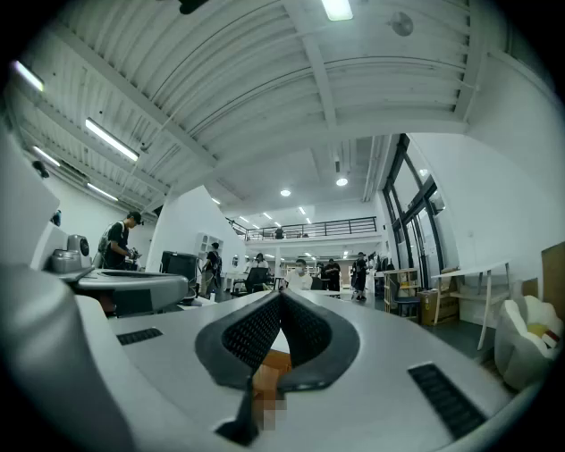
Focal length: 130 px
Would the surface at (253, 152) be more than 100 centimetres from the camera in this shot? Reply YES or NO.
YES
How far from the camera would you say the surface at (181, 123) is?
about 130 centimetres
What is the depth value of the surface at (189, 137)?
about 151 centimetres
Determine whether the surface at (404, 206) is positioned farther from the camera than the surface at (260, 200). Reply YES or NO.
NO
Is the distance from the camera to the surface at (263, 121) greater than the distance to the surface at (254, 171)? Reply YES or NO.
NO
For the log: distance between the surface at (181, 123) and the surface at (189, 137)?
about 23 centimetres
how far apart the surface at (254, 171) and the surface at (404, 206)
about 612 centimetres
